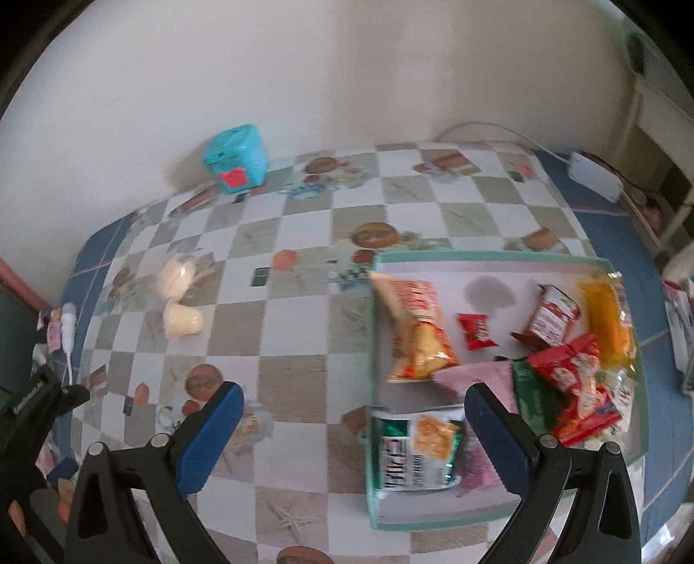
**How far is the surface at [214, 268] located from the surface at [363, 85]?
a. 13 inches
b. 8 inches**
a. 13 inches

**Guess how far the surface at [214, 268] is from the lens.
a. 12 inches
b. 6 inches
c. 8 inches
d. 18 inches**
a. 12 inches

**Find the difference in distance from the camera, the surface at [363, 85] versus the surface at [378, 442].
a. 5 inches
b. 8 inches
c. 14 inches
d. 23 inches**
a. 5 inches

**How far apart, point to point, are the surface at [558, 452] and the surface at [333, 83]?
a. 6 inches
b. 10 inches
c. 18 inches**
c. 18 inches

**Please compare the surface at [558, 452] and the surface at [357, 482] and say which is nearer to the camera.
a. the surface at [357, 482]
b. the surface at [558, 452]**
b. the surface at [558, 452]

